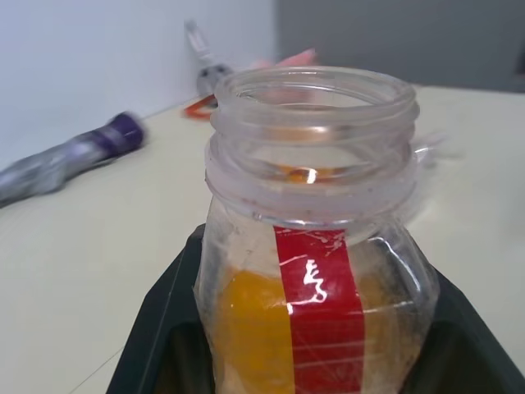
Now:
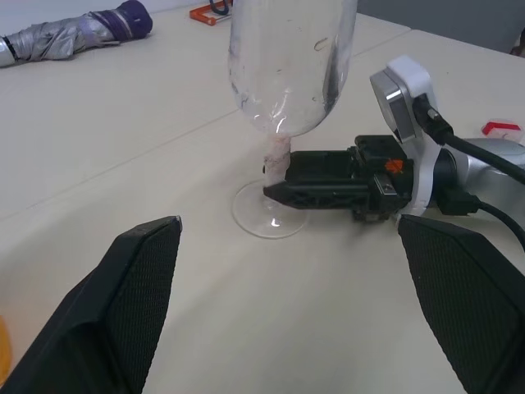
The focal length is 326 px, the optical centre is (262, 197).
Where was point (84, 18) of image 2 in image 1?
[71, 143]
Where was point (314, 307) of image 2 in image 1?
out of view
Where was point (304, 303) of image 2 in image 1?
out of view
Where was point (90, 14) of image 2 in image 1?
[77, 138]
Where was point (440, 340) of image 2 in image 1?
on the gripper
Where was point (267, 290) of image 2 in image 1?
out of view
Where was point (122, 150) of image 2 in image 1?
[117, 320]
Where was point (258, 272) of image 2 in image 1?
out of view
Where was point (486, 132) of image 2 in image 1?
out of view
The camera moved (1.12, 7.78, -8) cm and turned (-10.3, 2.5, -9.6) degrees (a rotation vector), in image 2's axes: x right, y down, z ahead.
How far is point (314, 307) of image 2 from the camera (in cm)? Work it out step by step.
In image 1: out of view, so can't triangulate
Estimated depth ≈ 21.9 cm
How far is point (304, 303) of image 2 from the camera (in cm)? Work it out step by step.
In image 1: out of view, so can't triangulate
Estimated depth ≈ 22.1 cm
